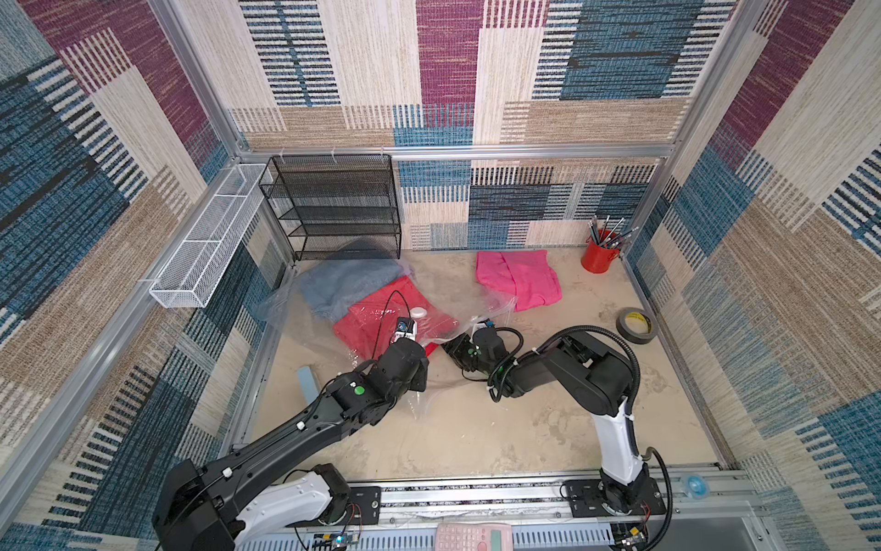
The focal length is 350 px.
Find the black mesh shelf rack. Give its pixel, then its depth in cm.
(327, 206), 111.5 cm
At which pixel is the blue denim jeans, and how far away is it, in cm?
(331, 286), 105.0 cm
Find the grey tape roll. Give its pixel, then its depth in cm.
(636, 321), 103.4 cm
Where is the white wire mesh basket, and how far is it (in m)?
(193, 272), 0.724 m
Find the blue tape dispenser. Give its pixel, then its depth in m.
(698, 486), 0.771 m
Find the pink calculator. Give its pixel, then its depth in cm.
(451, 536), 70.2 cm
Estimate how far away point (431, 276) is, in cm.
112.0
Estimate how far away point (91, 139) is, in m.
0.56
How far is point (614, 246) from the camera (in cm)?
104.9
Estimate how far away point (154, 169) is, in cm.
68.6
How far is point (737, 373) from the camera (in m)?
0.80
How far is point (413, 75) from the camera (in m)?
0.81
